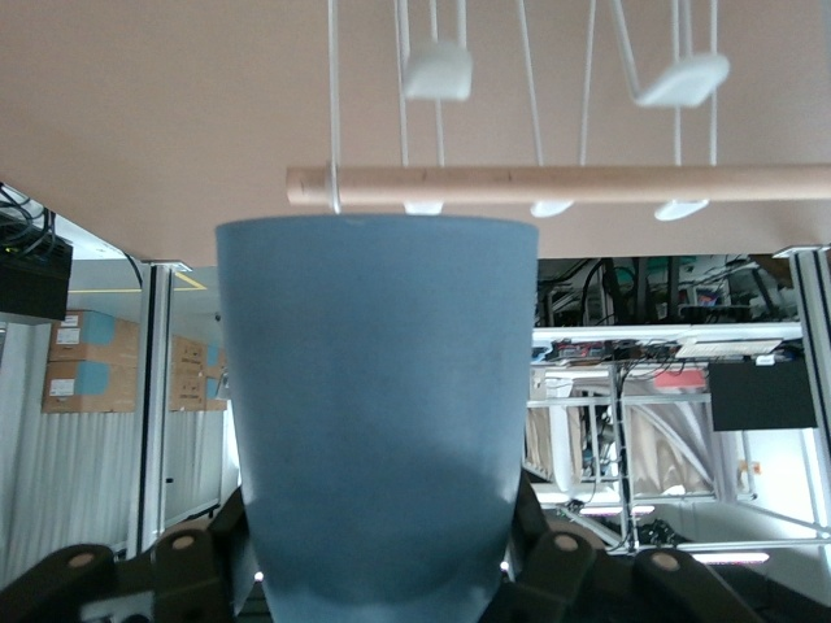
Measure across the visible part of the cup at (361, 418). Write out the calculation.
True span ~ 6.6 cm
Opposite edges: (234, 418), (525, 418)
Span in pixels = 525 - 234 = 291 px
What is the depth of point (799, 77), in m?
0.404
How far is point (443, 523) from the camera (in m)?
0.107
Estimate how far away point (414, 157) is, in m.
0.520
